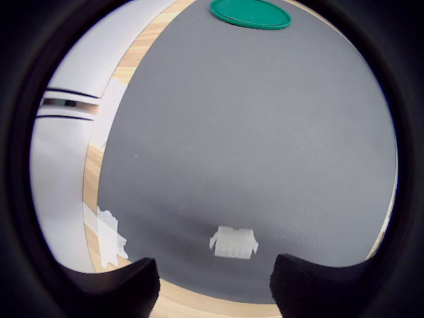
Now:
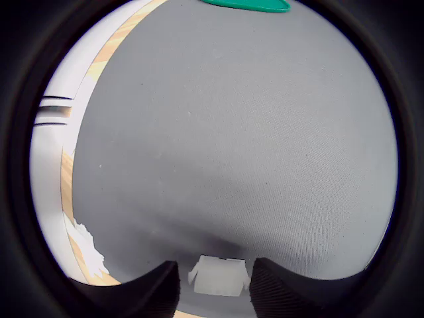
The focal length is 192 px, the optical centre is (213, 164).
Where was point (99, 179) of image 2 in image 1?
[133, 168]
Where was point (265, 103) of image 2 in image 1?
[268, 114]
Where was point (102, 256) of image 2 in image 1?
[124, 240]
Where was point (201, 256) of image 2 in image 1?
[219, 227]
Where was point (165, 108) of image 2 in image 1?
[195, 115]
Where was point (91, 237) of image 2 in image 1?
[116, 222]
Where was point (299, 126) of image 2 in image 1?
[293, 131]
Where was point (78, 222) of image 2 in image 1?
[102, 210]
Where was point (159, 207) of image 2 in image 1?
[188, 189]
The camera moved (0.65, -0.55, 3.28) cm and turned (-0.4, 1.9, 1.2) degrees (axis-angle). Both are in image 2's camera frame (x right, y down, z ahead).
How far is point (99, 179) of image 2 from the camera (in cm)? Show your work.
Same point in image 1: (133, 168)
Lens distortion: too large to triangulate
Depth by eye ≈ 9.2 cm
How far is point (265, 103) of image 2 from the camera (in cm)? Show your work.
Same point in image 1: (268, 114)
Lens distortion: too large to triangulate
Depth by eye ≈ 8.0 cm
